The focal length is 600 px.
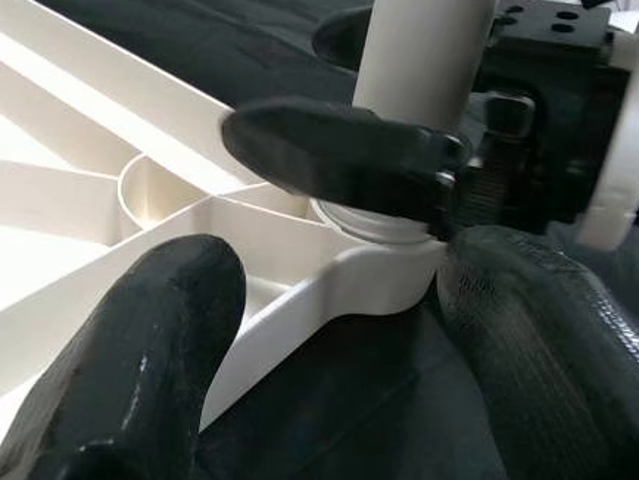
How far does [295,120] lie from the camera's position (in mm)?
153

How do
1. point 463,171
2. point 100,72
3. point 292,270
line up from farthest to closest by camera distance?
point 100,72 → point 292,270 → point 463,171

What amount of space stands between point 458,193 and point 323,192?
35mm

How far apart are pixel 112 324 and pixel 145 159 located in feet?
0.535

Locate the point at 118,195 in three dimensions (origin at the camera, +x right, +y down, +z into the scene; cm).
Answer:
(-7.0, -1.6, 20.7)

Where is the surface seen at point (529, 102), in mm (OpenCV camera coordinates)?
(48, -32, 140)

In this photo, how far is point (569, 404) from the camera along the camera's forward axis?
6.5cm

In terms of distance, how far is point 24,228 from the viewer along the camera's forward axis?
0.214m

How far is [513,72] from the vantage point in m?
0.143

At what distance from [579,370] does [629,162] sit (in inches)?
3.30

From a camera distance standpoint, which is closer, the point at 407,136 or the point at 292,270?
the point at 407,136

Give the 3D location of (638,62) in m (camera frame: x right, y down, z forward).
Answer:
(0.067, -0.037, 0.128)

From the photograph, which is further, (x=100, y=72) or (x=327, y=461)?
(x=100, y=72)

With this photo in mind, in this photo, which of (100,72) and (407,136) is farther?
(100,72)

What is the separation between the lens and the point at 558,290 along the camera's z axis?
7.3cm

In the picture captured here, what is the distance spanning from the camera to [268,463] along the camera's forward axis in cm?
18.4

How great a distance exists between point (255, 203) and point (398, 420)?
0.286 feet

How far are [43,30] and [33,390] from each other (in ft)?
0.979

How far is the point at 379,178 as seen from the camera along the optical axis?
0.488 feet

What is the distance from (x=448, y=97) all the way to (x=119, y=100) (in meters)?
0.181

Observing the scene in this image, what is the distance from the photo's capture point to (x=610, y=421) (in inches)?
2.37

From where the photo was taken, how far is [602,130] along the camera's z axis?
0.137 m

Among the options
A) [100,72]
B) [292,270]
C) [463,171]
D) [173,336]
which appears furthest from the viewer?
[100,72]
